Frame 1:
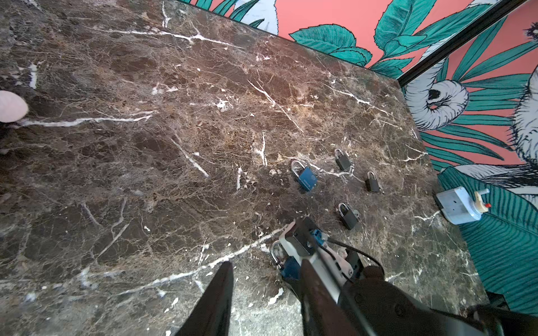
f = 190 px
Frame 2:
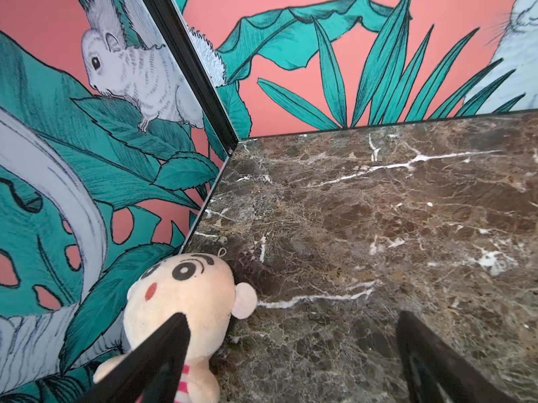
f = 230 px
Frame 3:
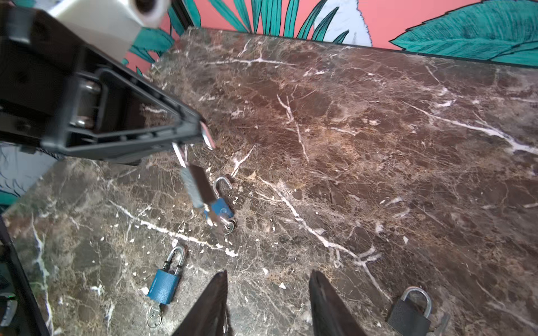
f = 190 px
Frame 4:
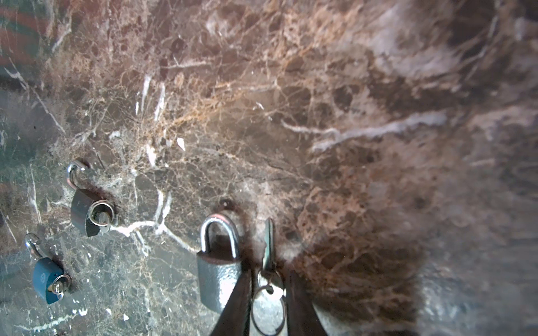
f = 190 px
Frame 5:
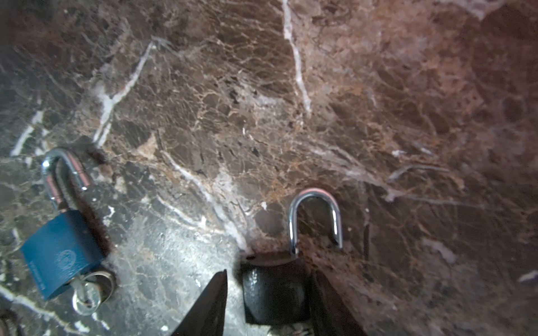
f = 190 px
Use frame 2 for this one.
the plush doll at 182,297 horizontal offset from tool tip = 3.8 in left
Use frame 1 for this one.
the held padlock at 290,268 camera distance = 11.8 in
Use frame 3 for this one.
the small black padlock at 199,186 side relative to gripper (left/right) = Left
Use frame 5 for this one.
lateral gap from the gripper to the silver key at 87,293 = 4.1 in left
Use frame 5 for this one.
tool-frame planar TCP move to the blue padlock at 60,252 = 4.6 in left and 0.0 in up
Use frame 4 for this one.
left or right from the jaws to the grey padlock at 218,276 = Left
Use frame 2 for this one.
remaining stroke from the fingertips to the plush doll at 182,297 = 3.4 in
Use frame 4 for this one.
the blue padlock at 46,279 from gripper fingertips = 10.8 in
